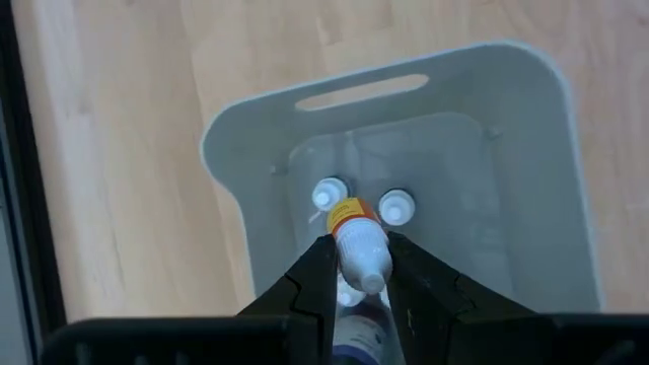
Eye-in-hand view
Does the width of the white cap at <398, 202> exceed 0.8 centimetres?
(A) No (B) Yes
(B)
